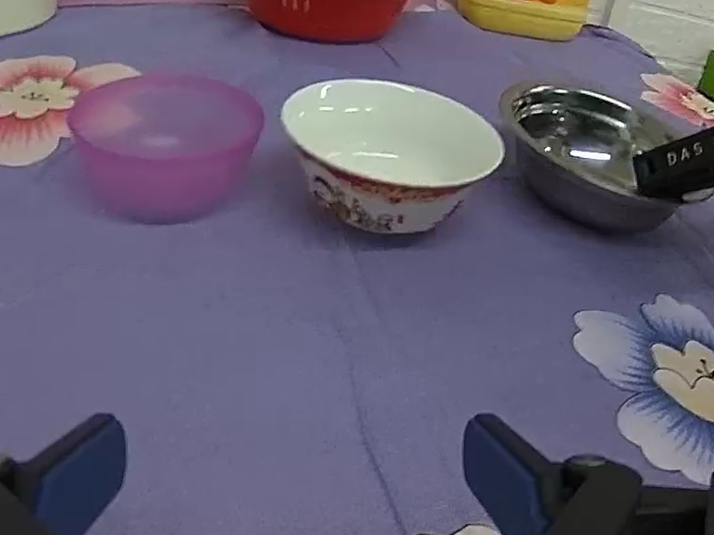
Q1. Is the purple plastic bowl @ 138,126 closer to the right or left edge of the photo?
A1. left

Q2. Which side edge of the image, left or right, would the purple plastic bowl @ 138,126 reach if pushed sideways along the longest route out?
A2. right

